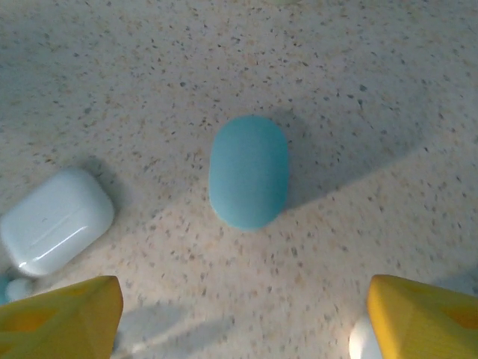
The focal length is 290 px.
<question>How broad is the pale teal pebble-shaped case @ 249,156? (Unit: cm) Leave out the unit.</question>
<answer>4.0</answer>
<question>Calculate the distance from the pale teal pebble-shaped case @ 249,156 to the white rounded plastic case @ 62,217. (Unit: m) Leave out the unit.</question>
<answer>0.106</answer>
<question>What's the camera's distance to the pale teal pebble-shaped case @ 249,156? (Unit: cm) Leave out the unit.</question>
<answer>14.8</answer>
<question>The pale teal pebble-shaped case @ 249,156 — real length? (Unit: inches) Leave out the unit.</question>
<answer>2.3</answer>
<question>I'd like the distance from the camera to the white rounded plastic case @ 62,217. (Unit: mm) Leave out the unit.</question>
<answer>156</answer>
